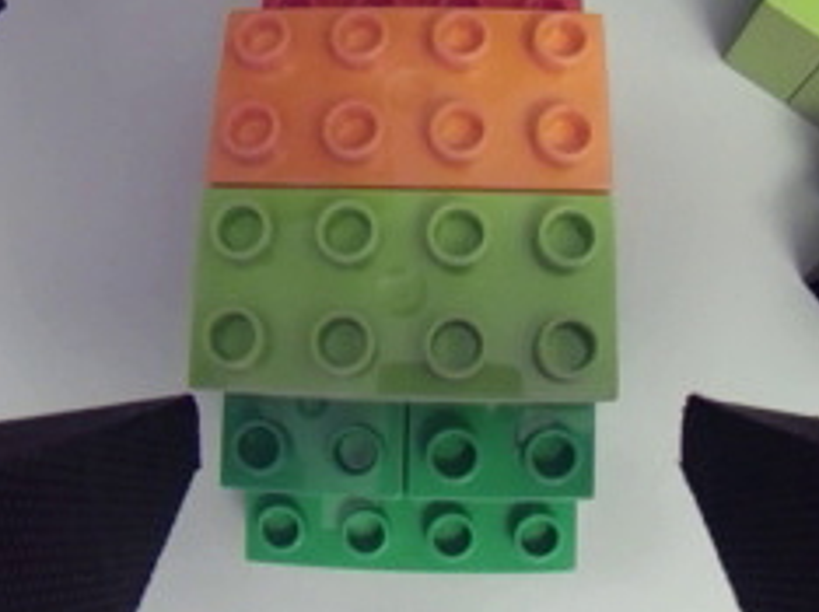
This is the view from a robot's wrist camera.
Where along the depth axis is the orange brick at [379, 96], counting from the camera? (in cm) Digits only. 12.2
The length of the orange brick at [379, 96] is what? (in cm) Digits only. 6.1
